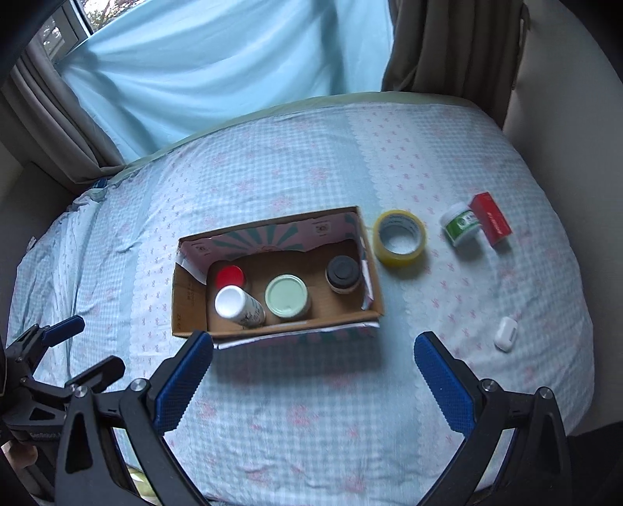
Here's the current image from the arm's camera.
Operator: What depth would a depth sensor at the camera report for the surface at x=427, y=110? Report lengths in millimeters.
Robot: 527
Operator: Estimate the camera's range to the surface at x=365, y=162. Report lengths in millimeters.
Robot: 495
Operator: distance from camera to the surface at x=151, y=189? Report lengths in millimeters.
Robot: 605
Operator: Quick one: depth of the surface at x=241, y=301? Report lengths in millimeters.
Robot: 315
Operator: Compute the depth of the surface at x=322, y=454 in camera coordinates. Report lengths in millimeters.
Robot: 302
Operator: What's the spatial distance between the surface at x=427, y=110 and the surface at x=365, y=162? Report lengths in millimeters.
Robot: 312
Operator: Out of the surface at x=274, y=289 and the surface at x=350, y=85, which is closer in?
Robot: surface at x=274, y=289
